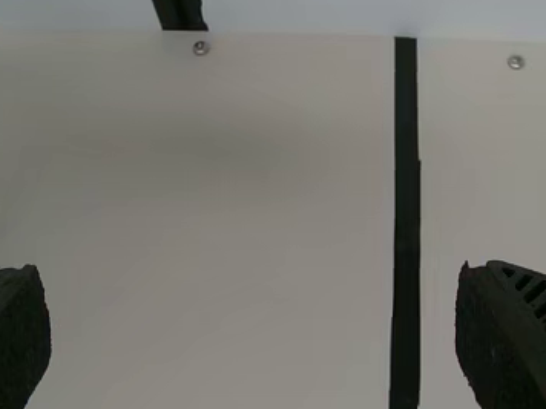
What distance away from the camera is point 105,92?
1.638 ft

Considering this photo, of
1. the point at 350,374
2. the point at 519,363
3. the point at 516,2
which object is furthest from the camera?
the point at 516,2

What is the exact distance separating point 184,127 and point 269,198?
0.09 m

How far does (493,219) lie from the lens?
0.43 meters

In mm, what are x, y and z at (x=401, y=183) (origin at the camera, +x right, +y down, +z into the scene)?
(95, -16, 447)

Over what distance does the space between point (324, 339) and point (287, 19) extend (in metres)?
0.26

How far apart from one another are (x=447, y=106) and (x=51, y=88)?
31.9cm

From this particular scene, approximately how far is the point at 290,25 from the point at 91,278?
10.08 inches

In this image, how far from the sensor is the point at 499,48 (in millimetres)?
491

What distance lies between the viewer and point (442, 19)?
0.48 m

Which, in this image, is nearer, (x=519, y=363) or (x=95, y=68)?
(x=519, y=363)

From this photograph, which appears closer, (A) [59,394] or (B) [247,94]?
(A) [59,394]

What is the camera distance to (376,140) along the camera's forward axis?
0.46m

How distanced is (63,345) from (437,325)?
0.26 metres

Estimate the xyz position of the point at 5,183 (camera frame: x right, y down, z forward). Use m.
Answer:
(-0.205, -0.016, 0.471)

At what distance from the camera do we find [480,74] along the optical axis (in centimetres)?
48.2

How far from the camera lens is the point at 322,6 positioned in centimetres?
48.0

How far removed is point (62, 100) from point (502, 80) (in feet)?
1.16

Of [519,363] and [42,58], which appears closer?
[519,363]

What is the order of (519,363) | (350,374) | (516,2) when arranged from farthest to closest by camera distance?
1. (516,2)
2. (350,374)
3. (519,363)

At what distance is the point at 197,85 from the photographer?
1.628ft

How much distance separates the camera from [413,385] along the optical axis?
0.39 metres

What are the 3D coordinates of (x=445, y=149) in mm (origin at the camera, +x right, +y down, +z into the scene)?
(131, -42, 456)
